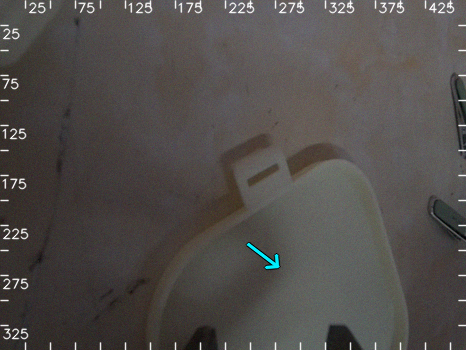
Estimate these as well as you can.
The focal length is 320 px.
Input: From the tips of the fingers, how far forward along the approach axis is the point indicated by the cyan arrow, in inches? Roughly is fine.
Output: Around 1 in to go.
